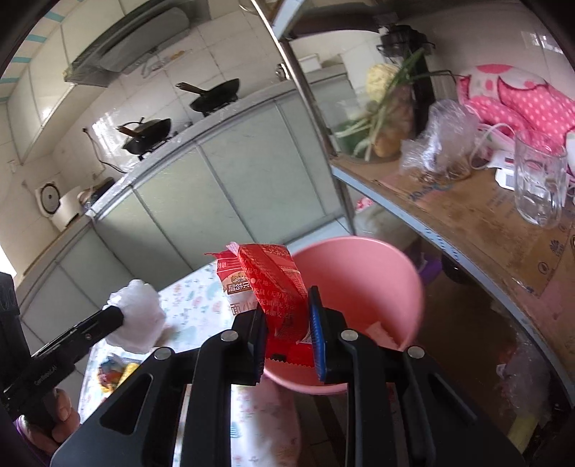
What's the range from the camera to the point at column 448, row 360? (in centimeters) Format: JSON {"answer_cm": 36.9}
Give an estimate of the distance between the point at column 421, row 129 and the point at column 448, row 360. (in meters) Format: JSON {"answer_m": 0.538}
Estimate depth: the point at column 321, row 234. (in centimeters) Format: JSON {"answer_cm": 117.8}
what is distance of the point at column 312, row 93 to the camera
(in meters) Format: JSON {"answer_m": 0.452}
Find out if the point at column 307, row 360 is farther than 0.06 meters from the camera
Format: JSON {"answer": true}
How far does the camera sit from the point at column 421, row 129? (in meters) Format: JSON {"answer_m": 0.367}
